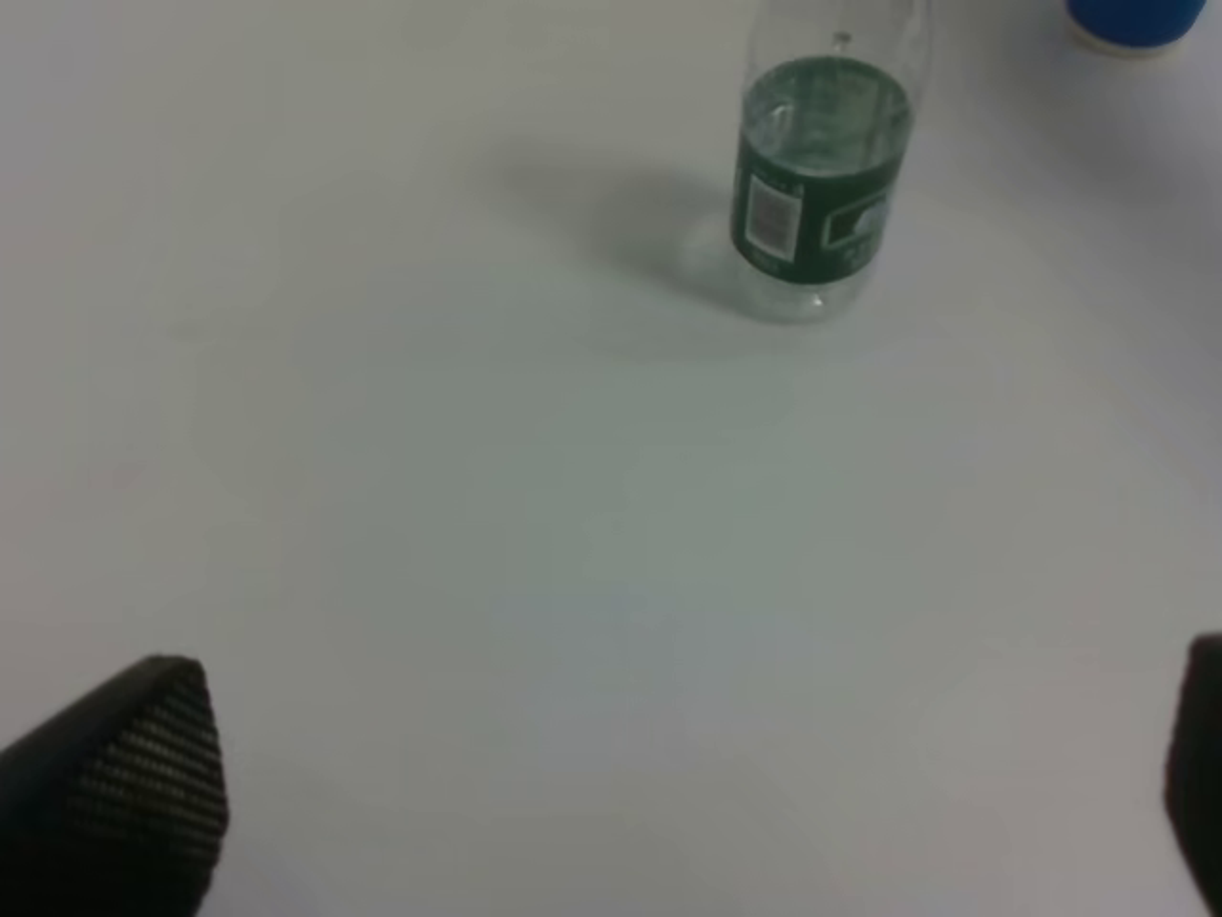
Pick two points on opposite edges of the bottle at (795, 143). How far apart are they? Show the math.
Real size: about 5.6 cm
Edges: (740, 127), (898, 174)
Apparent size = sqrt((898 - 740)^2 + (174 - 127)^2) = 165 px
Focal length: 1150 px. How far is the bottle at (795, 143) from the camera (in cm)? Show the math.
Depth = focal length * real size / apparent size = 1150 * 5.6 / 165 = 39.0 cm
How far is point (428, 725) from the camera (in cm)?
34.1
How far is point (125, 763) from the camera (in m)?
0.093
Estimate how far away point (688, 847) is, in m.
0.321
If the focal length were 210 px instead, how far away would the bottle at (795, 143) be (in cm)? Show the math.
Depth = focal length * real size / apparent size = 210 * 5.6 / 165 = 7.1 cm
